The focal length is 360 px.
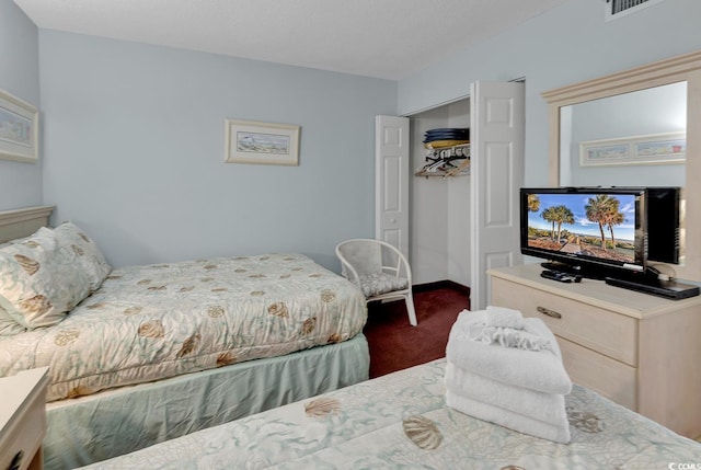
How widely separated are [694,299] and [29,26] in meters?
4.48

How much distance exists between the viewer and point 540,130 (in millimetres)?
2648

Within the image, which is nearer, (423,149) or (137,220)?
(137,220)

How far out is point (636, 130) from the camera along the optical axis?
2068 millimetres

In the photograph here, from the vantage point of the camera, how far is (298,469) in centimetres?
79

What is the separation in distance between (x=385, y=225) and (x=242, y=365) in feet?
8.05

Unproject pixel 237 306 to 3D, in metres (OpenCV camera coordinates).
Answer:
(-0.65, 0.41, 2.08)

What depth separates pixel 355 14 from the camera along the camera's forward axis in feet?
8.58

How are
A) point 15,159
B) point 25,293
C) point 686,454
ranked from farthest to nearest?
point 15,159 → point 25,293 → point 686,454

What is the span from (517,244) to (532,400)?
7.46 feet

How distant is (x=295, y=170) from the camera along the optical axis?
375 centimetres

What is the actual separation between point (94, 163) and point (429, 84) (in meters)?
3.16

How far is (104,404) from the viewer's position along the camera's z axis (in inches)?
67.6

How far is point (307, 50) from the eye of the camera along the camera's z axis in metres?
3.29

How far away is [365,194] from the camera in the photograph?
13.4ft

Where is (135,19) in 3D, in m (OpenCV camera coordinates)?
(-1.59, -1.59, 2.68)

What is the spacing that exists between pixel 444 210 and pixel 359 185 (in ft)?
4.02

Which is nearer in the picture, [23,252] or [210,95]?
[23,252]

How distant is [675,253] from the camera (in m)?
1.86

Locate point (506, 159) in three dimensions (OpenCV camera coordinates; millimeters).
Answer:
(1244, -603, 2891)

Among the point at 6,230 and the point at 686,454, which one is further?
the point at 6,230

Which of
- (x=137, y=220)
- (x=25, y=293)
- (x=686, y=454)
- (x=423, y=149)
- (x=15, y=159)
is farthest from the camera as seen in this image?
(x=423, y=149)

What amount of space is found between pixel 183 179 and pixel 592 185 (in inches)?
127
